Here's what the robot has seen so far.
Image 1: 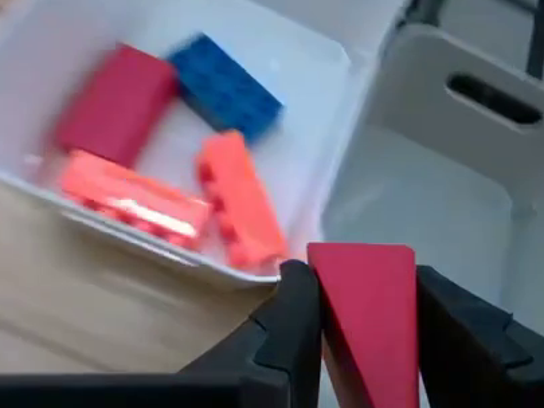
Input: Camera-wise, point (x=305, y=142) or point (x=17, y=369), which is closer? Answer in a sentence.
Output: I'd say point (x=17, y=369).
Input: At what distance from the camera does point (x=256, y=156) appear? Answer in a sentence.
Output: I'd say 10.0 inches.
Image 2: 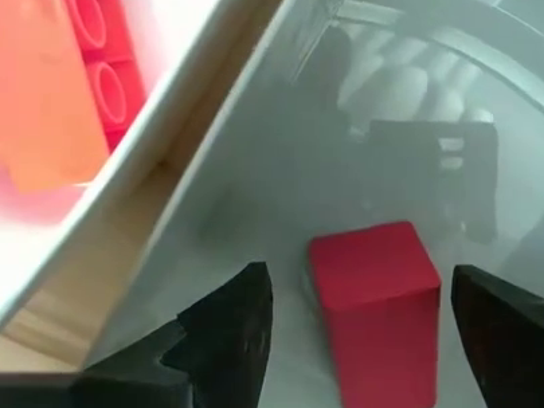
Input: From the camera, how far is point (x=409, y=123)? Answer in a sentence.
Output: That's 4.6 inches.
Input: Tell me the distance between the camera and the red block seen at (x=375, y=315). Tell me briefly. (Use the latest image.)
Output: Approximately 4.3 inches.
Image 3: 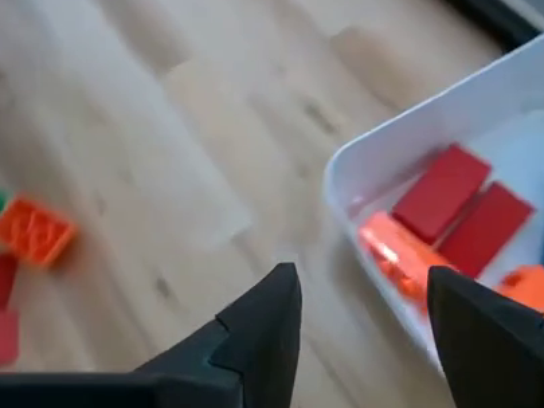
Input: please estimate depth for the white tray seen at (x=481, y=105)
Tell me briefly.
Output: Approximately 9.7 inches.
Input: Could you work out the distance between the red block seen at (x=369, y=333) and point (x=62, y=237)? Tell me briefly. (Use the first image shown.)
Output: Close to 7.5 inches.
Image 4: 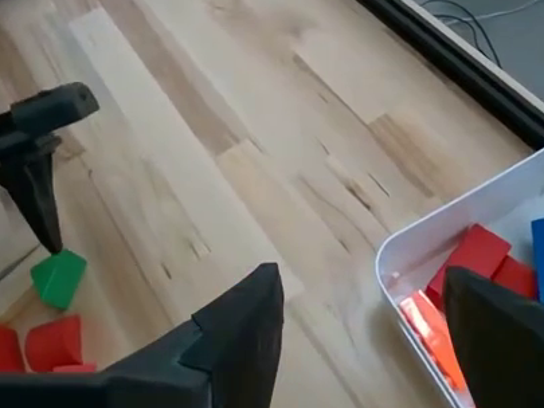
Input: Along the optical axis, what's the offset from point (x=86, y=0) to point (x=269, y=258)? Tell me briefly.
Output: Just about -7.5 inches.
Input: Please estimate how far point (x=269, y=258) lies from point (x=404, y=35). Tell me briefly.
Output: Straight line: 10.4 inches.
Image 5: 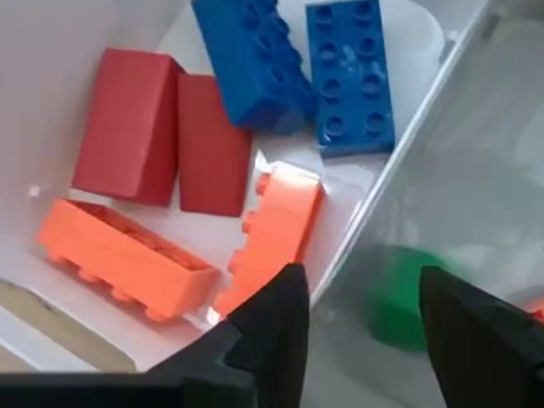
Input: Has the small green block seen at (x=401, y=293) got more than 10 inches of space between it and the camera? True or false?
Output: False
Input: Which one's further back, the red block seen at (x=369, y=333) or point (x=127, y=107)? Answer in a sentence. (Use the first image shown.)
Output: Point (x=127, y=107) is further away.
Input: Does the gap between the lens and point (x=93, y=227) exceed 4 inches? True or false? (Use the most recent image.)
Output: True
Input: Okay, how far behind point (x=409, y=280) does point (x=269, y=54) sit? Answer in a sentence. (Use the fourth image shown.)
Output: The gap is 5.2 inches.
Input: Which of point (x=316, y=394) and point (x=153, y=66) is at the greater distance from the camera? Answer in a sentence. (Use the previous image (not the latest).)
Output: Point (x=153, y=66) lies farther out.
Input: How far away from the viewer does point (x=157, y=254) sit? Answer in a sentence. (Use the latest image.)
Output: The camera is 6.9 inches from point (x=157, y=254).
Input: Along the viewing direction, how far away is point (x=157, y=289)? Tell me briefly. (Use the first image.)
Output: Somewhere near 8.9 inches.
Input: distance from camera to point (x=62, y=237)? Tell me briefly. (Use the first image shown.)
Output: Roughly 9.0 inches from the viewpoint.
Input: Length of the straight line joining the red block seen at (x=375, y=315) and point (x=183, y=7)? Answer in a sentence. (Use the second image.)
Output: The distance is about 3.6 inches.
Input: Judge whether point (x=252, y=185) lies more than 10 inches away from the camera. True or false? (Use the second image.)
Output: False
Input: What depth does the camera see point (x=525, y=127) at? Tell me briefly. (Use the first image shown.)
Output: Around 9.4 inches.
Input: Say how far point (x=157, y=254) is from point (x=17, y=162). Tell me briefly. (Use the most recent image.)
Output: Close to 2.7 inches.
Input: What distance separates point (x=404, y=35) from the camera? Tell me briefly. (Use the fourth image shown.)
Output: 16.9 inches.
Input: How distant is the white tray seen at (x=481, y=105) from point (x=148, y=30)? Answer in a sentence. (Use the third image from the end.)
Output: That's roughly 10.8 inches.
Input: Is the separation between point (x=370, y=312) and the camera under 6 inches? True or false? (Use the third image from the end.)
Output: False
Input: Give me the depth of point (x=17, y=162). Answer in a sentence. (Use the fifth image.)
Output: It's roughly 7.4 inches from the lens.
